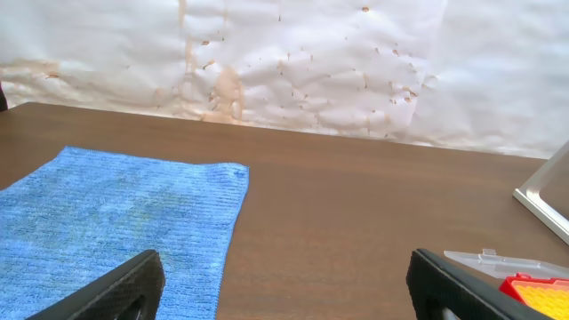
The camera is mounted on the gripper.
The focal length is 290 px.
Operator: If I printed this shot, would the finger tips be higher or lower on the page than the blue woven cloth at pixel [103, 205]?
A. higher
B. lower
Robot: B. lower
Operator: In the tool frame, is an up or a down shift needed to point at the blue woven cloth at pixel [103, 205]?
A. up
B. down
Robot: B. down
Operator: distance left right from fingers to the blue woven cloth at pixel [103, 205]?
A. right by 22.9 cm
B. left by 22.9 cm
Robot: B. left by 22.9 cm
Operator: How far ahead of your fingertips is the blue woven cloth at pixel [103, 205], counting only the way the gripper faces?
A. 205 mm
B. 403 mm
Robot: A. 205 mm
